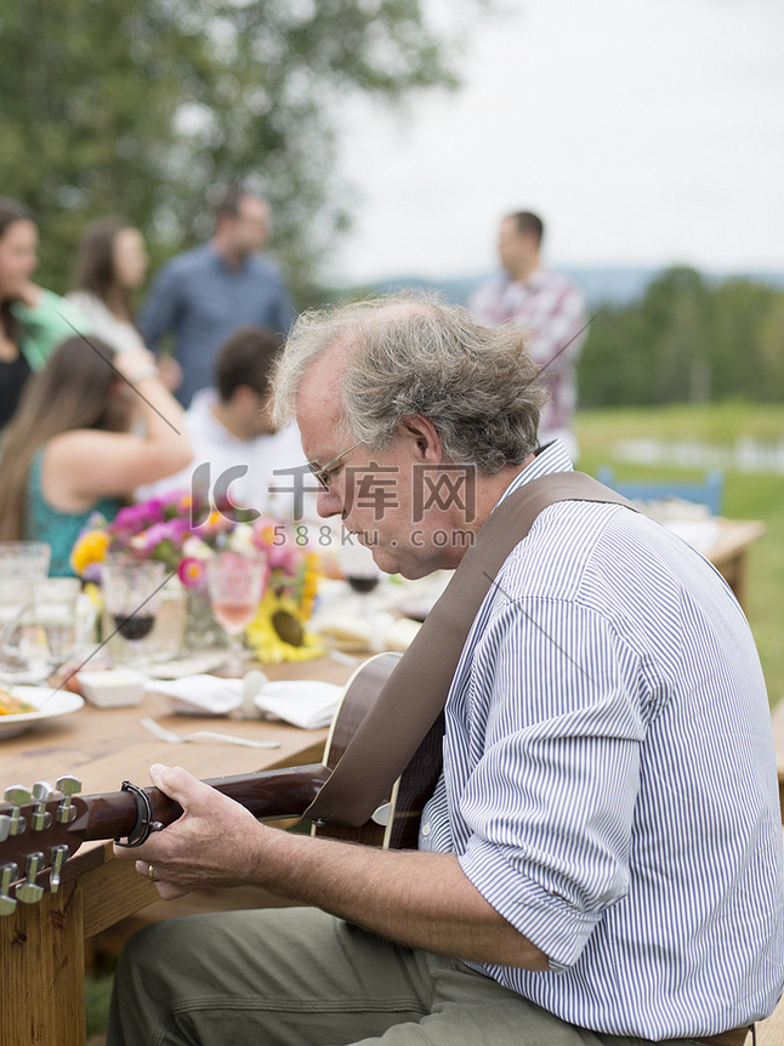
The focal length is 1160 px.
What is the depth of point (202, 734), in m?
1.945
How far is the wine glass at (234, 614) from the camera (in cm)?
245.7
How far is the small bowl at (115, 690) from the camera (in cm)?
217.4
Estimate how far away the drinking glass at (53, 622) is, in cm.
229.7
